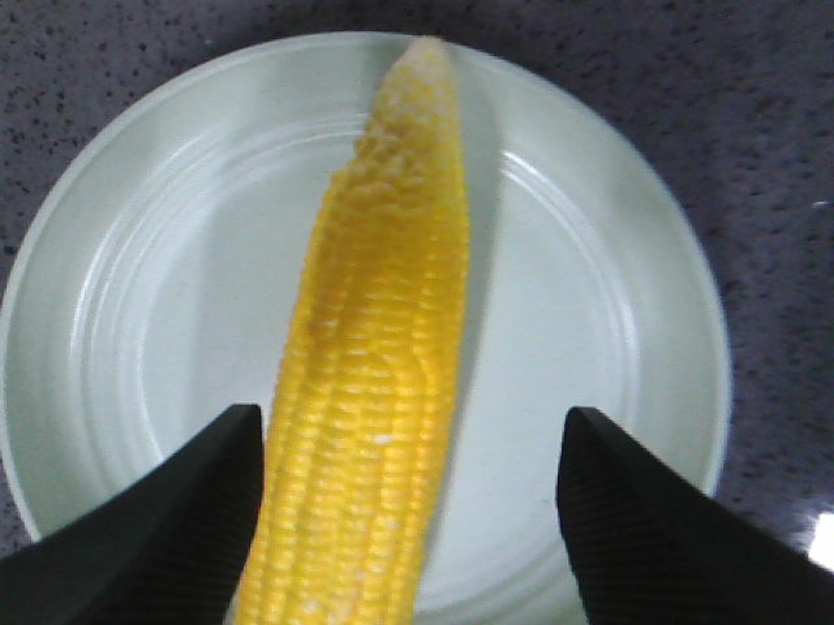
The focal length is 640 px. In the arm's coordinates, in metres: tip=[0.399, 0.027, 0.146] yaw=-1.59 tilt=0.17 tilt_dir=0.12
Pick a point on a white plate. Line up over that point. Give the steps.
White plate: pixel (154, 280)
Going straight down, the gripper lands at: (417, 412)
Gap right in the picture ~ -0.075 m
Gap up in the picture ~ 0.019 m
Picture right, in the arm's axes = (cos(yaw), sin(yaw)) = (cos(-1.59), sin(-1.59)) = (-0.019, -1.000)
Picture up, in the arm's axes = (-sin(yaw), cos(yaw)) = (1.000, -0.019)
Move = gap right * picture right + gap up * picture up = -0.075 * (-0.019, -1.000) + 0.019 * (1.000, -0.019) = (0.020, 0.075) m
Target = tip + move = (0.399, 0.027) + (0.020, 0.075) = (0.419, 0.102) m
Distance to move = sqrt(0.020**2 + 0.075**2) = 0.078 m
Lined up before moving (within 0.02 m)? 0.078 >= 0.02, so no
